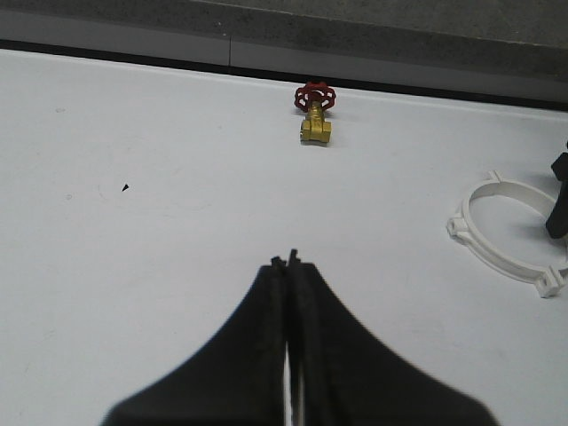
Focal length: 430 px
1. Tell me how far into the scene the spot at pixel 429,381 sits, measured from the camera.
around 68 millimetres
2. Measure how far the spot at pixel 140,161 and the spot at pixel 298,192 are from each other.
around 172 millimetres
3. Checking: how far is the spot at pixel 298,192 from my camera right now?
around 466 millimetres
4. The spot at pixel 440,339 or the spot at pixel 140,161, which one's closer?
the spot at pixel 440,339
5. Between the spot at pixel 36,186 and the spot at pixel 57,287, which is further from where the shot was taken?
the spot at pixel 36,186
6. What's the camera depth reading for the spot at pixel 519,32?
around 580 millimetres
